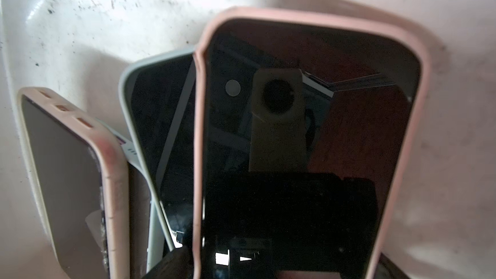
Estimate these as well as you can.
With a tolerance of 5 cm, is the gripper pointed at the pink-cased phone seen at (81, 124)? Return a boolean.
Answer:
false
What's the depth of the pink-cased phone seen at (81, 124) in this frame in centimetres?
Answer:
9.5 cm
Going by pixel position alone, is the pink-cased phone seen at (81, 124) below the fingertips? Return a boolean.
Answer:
false
